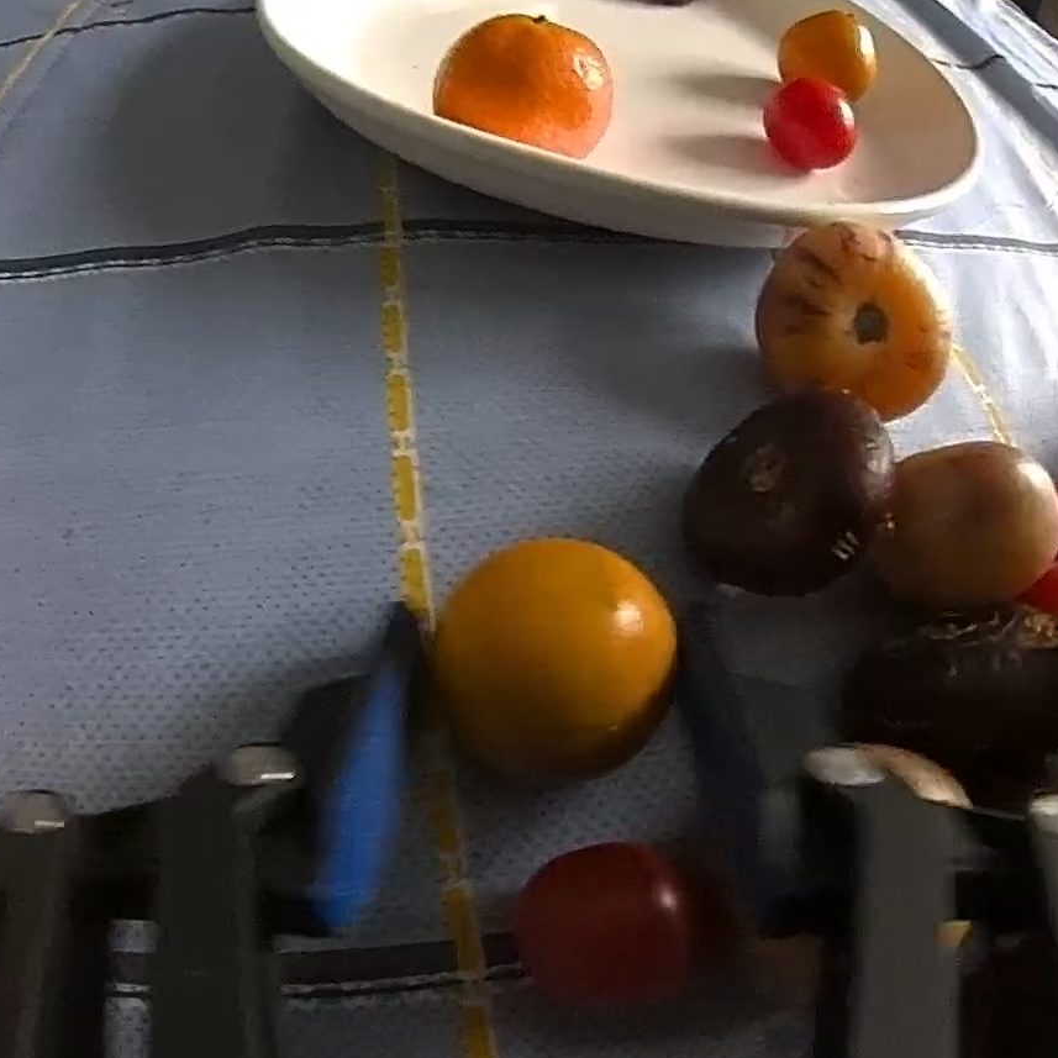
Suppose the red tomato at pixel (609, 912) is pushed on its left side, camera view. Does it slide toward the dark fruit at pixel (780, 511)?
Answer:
yes
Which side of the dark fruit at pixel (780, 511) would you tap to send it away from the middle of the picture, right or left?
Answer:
left
